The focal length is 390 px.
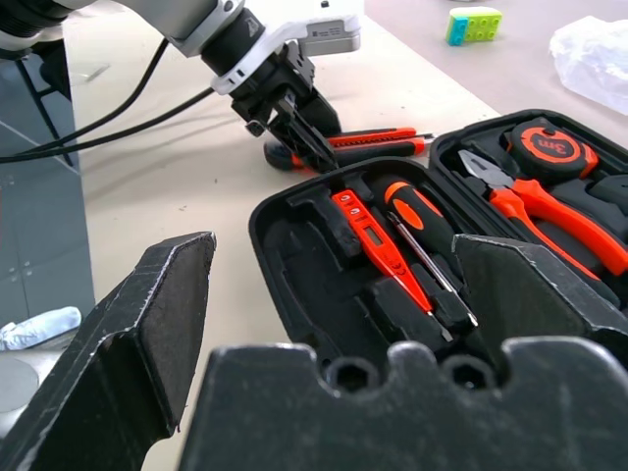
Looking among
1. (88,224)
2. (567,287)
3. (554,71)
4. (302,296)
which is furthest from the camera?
(554,71)

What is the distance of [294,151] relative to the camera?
1.012 feet

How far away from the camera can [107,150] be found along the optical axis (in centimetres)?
34.6

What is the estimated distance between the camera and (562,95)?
15.78 inches

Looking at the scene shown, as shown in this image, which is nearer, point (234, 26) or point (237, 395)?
point (237, 395)

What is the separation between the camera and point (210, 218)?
0.295 meters

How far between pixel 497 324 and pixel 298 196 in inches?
8.12

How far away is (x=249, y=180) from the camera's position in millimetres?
322

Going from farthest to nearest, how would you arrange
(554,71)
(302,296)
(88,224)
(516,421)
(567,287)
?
(554,71), (88,224), (302,296), (567,287), (516,421)

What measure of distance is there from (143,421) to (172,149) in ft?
1.043

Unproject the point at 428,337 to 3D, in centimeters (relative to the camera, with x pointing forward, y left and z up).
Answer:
(21.3, -6.4, -5.7)

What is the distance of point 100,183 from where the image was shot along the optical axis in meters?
0.320

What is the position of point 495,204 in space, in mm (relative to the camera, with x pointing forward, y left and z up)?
(272, -128, 19)

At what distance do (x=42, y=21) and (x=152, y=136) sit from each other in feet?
0.381

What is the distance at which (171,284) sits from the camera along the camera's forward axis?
2.74 inches

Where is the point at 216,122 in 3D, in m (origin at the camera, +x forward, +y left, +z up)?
(0.372, 0.089, 0.105)

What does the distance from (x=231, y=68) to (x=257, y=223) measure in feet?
0.350

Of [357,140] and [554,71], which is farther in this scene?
[554,71]

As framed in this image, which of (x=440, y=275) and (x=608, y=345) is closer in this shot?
(x=608, y=345)

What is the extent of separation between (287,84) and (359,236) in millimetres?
120

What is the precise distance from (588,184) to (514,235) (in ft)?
0.311

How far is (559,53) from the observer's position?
42.2 centimetres

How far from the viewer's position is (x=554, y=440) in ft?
0.130
